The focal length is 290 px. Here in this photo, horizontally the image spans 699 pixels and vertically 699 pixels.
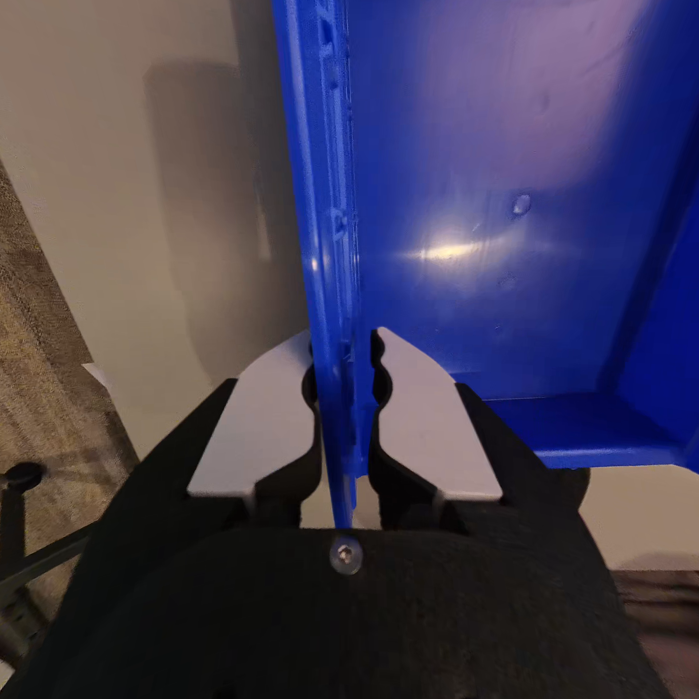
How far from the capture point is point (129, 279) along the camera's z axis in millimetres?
182

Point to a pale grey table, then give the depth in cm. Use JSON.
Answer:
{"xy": [151, 189], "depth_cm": 16.0}

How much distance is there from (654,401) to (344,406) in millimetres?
205

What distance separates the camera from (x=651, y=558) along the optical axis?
0.304 metres

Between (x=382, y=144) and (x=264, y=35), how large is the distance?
7.0 centimetres

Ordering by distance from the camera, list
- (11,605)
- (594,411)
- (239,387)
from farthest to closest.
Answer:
(11,605)
(594,411)
(239,387)

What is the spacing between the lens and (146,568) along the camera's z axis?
5.1cm

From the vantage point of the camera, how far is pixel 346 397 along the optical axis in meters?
0.118

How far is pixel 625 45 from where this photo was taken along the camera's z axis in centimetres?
13.4

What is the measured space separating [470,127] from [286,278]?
0.126 metres

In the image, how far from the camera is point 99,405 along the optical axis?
3.665 feet

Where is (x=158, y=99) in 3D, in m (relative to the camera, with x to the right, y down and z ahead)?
(-0.093, -0.122, 0.144)

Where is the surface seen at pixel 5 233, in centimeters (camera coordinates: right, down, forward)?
(-99.9, -33.8, 85.1)

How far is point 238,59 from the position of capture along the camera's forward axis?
0.137m

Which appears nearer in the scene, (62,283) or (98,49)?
(98,49)

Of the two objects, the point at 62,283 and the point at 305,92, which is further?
the point at 62,283

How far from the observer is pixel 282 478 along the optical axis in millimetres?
67

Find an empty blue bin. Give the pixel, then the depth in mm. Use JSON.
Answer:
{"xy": [492, 189], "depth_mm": 160}

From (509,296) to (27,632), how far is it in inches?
61.33
